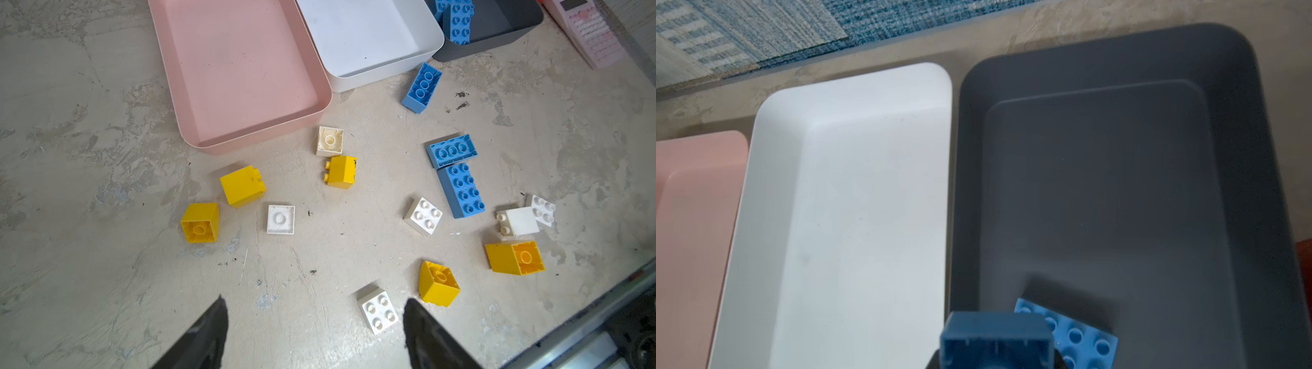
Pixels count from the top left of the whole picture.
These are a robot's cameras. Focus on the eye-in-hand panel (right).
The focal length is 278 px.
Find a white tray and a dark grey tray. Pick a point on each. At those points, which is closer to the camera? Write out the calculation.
White tray: pixel (861, 228), depth ≈ 24.4 cm
Dark grey tray: pixel (1118, 184), depth ≈ 20.3 cm
Comparison: 20.3 < 24.4
Answer: dark grey tray
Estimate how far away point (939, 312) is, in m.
0.214
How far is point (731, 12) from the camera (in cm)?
28.5
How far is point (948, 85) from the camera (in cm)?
22.1
